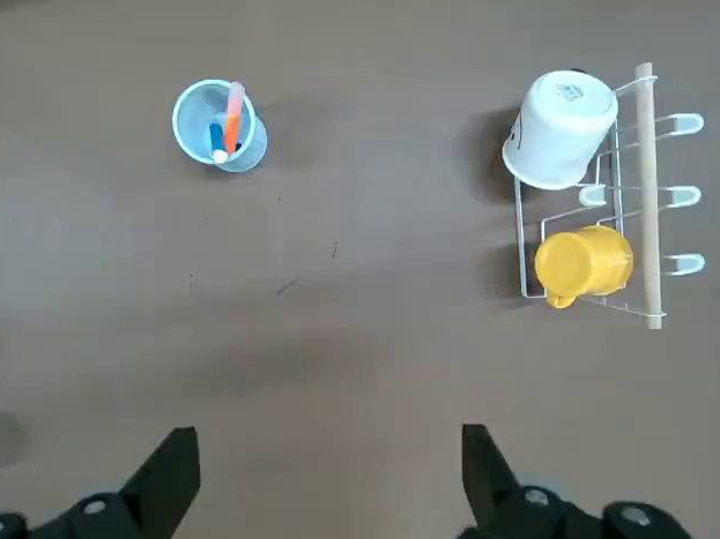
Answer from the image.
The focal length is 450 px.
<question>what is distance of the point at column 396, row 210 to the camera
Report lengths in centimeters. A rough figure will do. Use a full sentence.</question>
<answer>The point at column 396, row 210 sits 59 cm from the camera.</answer>
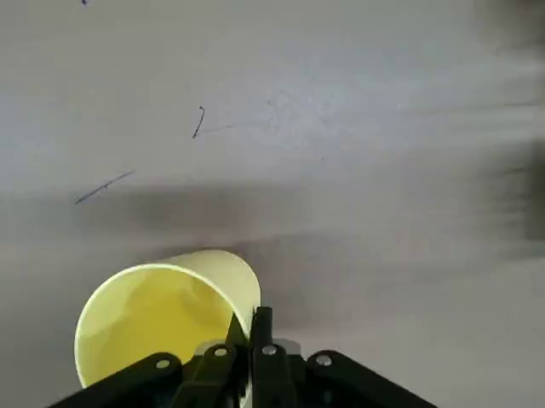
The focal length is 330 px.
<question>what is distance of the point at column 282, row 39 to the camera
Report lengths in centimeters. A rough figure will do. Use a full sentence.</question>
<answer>The point at column 282, row 39 sits 21 cm from the camera.</answer>
